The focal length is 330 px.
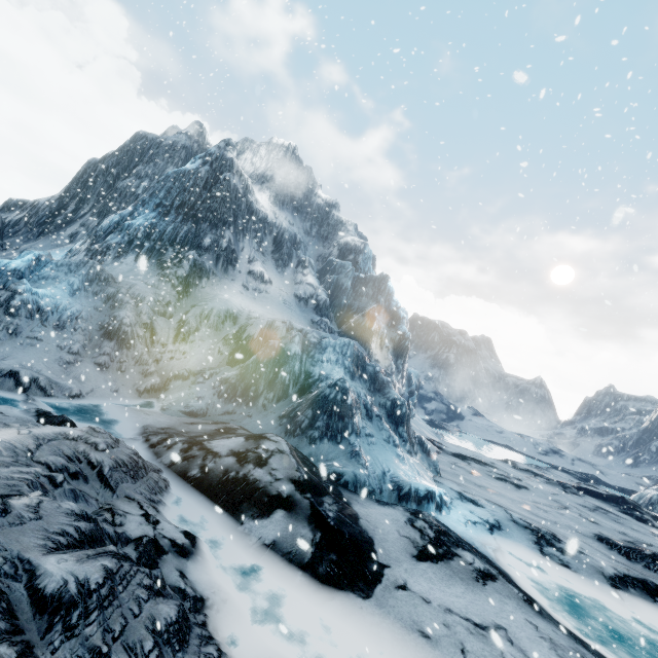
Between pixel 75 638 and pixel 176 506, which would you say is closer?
pixel 75 638

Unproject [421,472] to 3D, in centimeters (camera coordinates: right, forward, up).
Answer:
(398, 1423, -621)

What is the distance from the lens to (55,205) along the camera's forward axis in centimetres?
3228

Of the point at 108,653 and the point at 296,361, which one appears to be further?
the point at 296,361

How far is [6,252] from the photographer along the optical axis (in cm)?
2798

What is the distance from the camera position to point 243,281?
25906 mm

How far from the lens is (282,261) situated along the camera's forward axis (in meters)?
31.9

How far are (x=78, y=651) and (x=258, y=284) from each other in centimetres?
2560

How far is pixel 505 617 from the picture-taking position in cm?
634

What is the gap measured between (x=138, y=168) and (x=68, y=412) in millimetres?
32773

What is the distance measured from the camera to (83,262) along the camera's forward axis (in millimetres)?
14570

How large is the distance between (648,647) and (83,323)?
2026cm

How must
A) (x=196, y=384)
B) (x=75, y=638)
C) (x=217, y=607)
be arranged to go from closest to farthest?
(x=75, y=638)
(x=217, y=607)
(x=196, y=384)

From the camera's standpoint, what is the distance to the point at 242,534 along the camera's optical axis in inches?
265

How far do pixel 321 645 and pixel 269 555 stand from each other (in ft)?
5.69

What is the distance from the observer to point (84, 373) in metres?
12.1

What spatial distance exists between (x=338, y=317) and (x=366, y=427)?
19.2 m

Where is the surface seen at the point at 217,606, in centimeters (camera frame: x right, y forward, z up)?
(-164, 484, -408)

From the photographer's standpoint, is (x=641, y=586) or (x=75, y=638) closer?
(x=75, y=638)

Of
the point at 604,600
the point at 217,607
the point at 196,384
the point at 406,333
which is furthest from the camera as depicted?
the point at 406,333

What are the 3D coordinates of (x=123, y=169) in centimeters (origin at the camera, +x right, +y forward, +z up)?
(-2153, 3453, 1678)

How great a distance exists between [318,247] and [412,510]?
3420 cm

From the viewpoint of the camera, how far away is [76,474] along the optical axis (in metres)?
5.92
